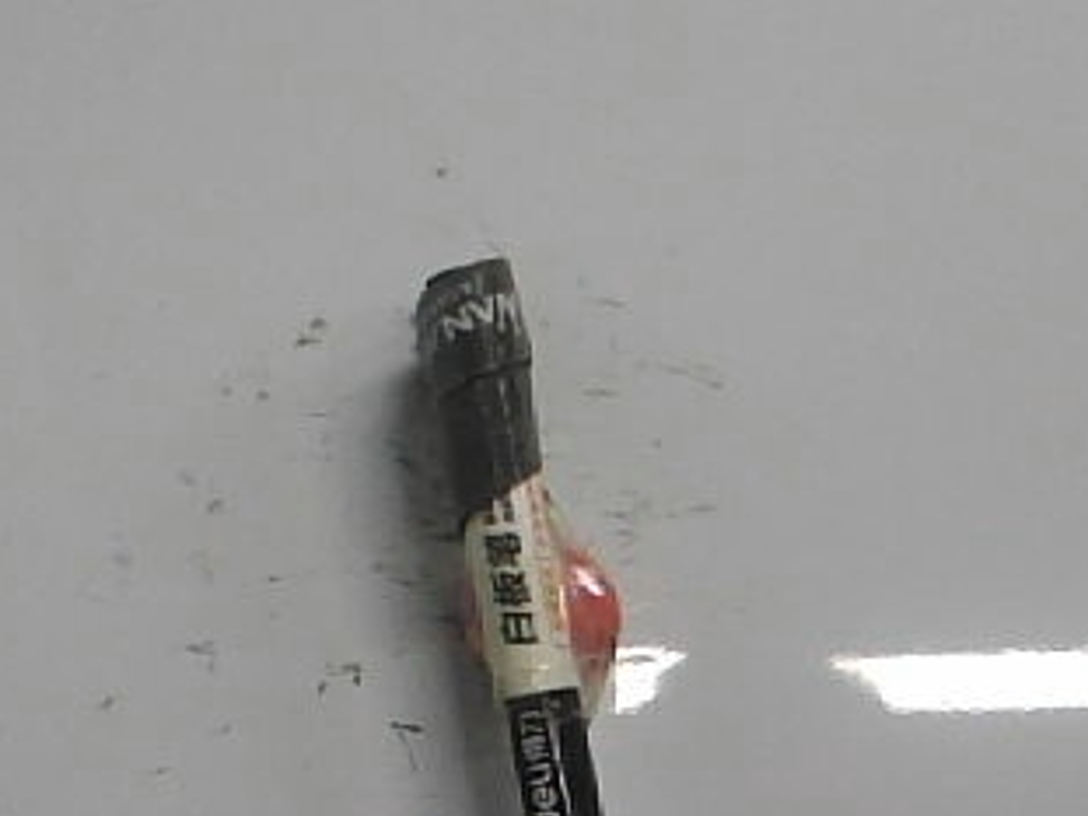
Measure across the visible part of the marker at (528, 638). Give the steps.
True size ≈ 1.5 cm
Edges: (485, 648), (567, 631)
Apparent size = √((567 − 485)² + (648 − 631)²) = 84 px
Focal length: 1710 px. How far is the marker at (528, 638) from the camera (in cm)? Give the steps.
Distance = focal length × true size ÷ apparent size = 1710 × 1.5 ÷ 84 = 30.5 cm
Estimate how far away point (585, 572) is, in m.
0.320
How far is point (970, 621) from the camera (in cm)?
32.9
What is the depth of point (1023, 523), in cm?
33.0
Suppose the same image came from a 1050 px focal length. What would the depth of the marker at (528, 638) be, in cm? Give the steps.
Distance = focal length × true size ÷ apparent size = 1050 × 1.5 ÷ 84 = 18.8 cm
